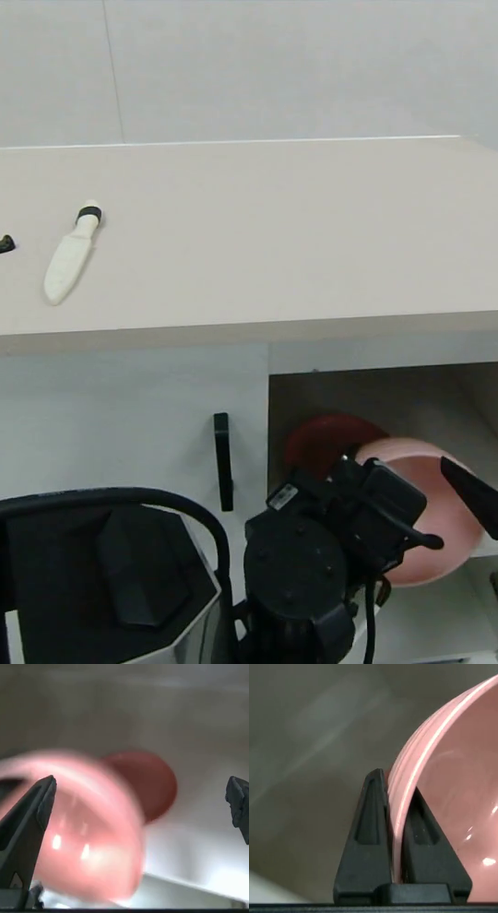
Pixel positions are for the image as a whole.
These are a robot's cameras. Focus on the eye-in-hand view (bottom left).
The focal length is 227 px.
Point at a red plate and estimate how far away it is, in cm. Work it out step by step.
Pixel: (153, 782)
Endpoints: (130, 787), (166, 763)
Size in the image = √((166 − 130)² + (787 − 763)²) = 43 px
Actual size ≈ 7.3 cm
Distance = focal length × actual size ÷ size in the image = 227 × 7.3 ÷ 43 = 38.5 cm
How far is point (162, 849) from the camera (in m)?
0.311
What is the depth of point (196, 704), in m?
0.481
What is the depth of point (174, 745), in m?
0.421
